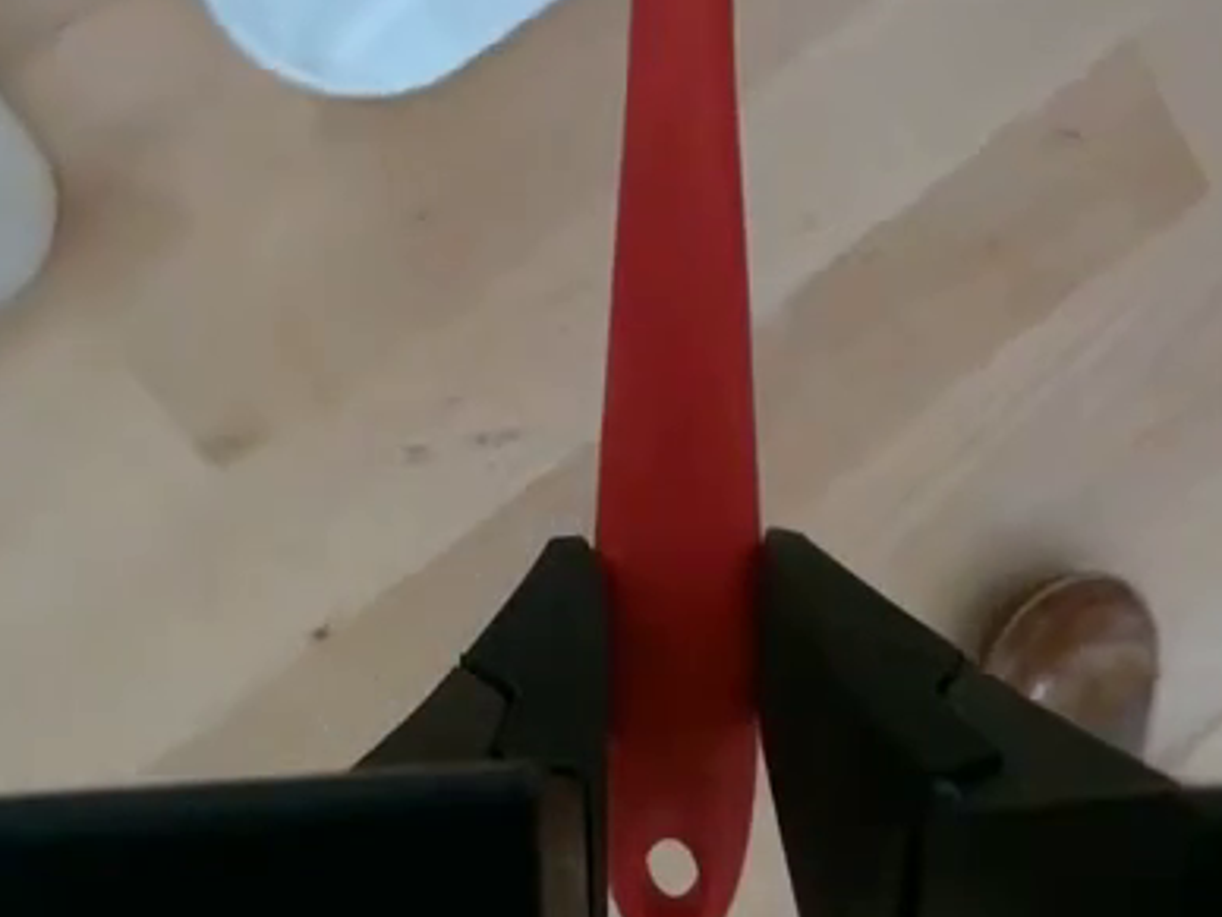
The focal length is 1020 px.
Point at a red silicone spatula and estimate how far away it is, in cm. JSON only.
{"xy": [678, 458], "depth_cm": 9.9}
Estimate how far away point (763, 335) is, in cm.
25.5
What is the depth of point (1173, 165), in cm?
27.0
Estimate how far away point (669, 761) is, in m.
0.09
